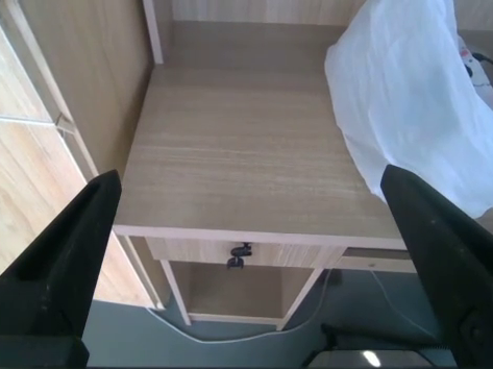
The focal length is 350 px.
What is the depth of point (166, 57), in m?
0.619
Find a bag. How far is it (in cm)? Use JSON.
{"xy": [415, 94], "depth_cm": 38.9}
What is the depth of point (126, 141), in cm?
56.4
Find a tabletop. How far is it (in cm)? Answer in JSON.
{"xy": [239, 156], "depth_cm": 49.0}
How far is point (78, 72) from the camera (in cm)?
39.2
